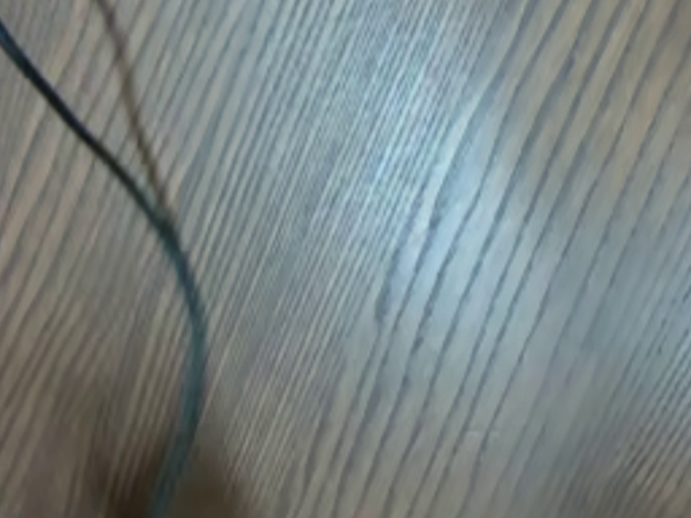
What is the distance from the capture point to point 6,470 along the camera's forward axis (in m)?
0.426

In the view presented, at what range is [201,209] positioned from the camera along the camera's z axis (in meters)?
0.376

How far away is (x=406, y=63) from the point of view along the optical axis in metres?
0.343

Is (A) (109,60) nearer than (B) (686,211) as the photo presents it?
No

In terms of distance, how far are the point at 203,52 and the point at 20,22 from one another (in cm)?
8.0

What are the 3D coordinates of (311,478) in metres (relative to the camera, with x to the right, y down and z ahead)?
(-0.013, 0.096, 0.393)

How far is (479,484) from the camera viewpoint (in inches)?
14.82

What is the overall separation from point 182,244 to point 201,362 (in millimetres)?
53

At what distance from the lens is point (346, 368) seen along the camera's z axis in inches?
14.86

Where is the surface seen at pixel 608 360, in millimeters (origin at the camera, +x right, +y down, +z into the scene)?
(108, 41, 352)

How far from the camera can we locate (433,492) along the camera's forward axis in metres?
0.382

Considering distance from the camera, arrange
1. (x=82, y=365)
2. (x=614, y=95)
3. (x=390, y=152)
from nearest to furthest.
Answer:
1. (x=614, y=95)
2. (x=390, y=152)
3. (x=82, y=365)

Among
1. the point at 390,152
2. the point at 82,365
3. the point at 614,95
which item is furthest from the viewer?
the point at 82,365

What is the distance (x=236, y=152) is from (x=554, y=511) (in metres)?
0.202

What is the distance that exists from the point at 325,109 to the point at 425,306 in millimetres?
90

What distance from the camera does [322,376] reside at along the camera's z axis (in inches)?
14.99

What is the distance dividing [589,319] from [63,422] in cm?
23.9

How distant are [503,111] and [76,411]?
23.2cm

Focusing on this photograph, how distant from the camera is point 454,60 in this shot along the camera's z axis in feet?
1.110

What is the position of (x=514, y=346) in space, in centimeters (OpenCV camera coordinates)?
(7.0, 3.6, 35.9)

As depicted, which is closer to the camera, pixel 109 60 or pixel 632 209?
pixel 632 209

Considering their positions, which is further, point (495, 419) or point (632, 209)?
point (495, 419)

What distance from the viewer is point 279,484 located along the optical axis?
39.7 cm
